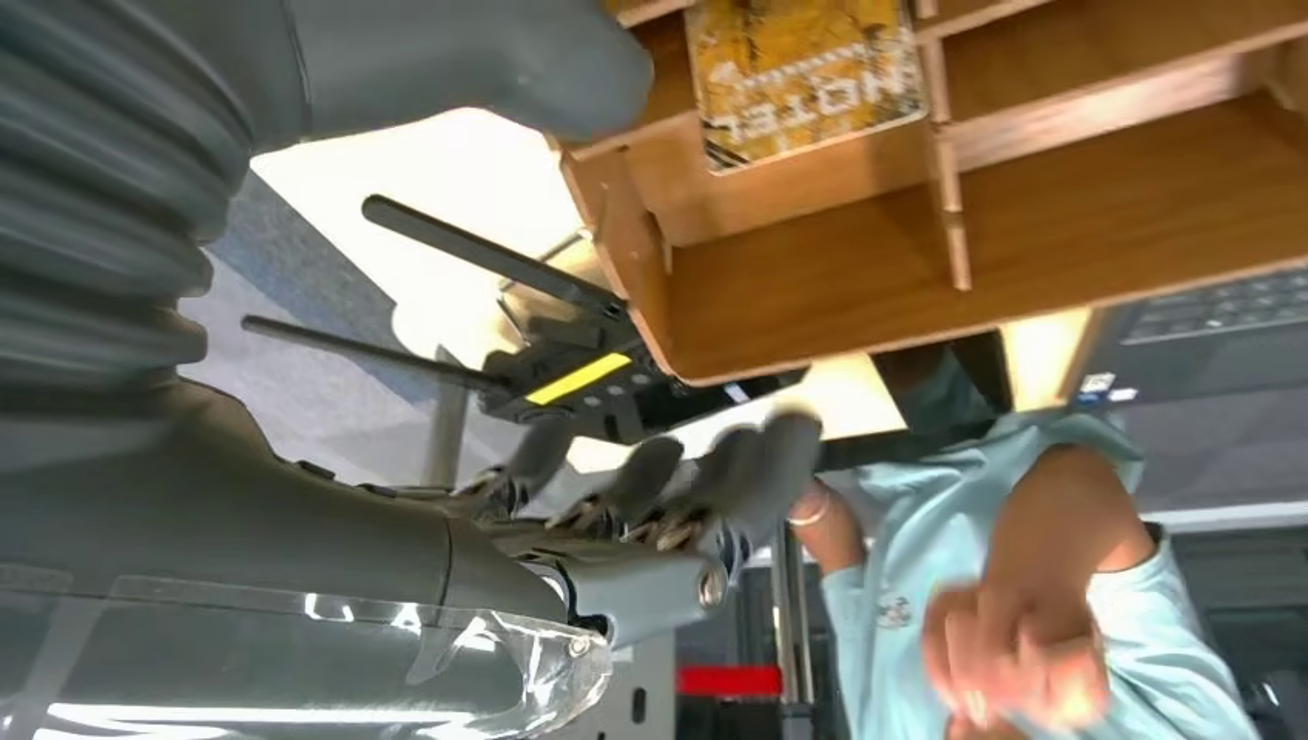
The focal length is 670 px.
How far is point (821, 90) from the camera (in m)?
0.162
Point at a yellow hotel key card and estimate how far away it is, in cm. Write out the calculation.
Location: (793, 70)
Opposite edges: (696, 88), (917, 54)
Size in the image = √((917 − 696)² + (88 − 54)²) = 224 px
True size ≈ 5.4 cm
Distance from the camera = focal length × true size / size in the image = 670 × 5.4 / 224 = 16.2 cm
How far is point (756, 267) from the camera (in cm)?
24.4
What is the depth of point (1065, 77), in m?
0.164
